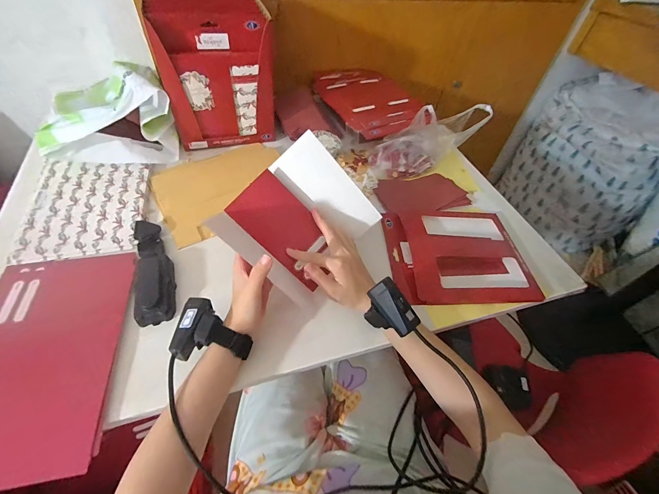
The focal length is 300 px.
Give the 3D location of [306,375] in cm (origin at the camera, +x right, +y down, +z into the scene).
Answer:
(-3.9, 22.0, 51.1)

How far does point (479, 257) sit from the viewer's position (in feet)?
1.770

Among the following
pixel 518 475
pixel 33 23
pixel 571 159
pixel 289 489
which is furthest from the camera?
pixel 571 159

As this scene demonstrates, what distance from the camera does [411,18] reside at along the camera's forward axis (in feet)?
2.970

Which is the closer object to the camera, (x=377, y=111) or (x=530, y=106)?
(x=377, y=111)

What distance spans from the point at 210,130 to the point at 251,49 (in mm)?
181

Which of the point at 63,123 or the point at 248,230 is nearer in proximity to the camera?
the point at 248,230

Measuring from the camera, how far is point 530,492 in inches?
10.84

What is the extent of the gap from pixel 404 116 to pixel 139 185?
59.4cm

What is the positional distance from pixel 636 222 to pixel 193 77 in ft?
4.943

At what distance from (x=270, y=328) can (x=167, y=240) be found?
24.2 centimetres

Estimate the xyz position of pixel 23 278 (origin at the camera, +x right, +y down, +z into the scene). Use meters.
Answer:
(-0.446, 0.045, 0.436)

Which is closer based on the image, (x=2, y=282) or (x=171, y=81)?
(x=2, y=282)

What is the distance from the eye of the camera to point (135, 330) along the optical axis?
41.1cm

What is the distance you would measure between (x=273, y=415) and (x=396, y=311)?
0.871 feet

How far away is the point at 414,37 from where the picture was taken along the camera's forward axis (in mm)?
958

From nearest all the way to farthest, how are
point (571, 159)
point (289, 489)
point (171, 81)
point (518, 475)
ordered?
point (518, 475), point (289, 489), point (171, 81), point (571, 159)

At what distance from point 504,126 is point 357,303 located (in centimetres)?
133.5

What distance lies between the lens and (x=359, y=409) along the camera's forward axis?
1.587 ft

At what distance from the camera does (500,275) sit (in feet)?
1.680

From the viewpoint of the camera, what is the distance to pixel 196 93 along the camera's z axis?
0.571 metres

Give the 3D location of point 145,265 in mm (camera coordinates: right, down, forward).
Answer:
(-273, 27, 443)

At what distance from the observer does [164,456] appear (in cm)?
30.7
